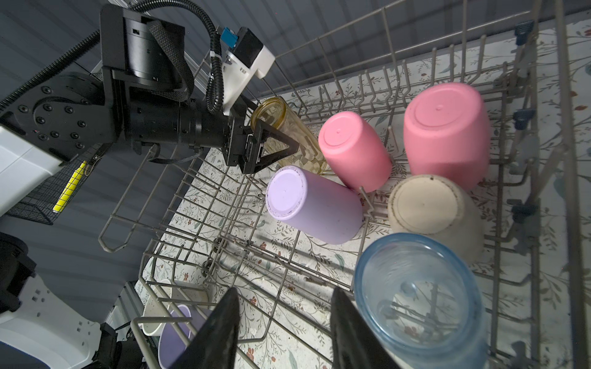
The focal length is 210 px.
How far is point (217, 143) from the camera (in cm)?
27.2
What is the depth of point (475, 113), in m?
0.175
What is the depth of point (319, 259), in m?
0.352
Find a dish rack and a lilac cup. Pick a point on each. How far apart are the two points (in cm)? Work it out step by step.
Dish rack: at (280, 319), depth: about 34.2 cm
Lilac cup: at (310, 203), depth: about 22.0 cm
Offset across the image: about 19.7 cm
Depth offset = 34.2 - 22.0 = 12.2 cm
Distance = sqrt(offset across the image^2 + depth offset^2) = sqrt(19.7^2 + 12.2^2) = 23.2 cm
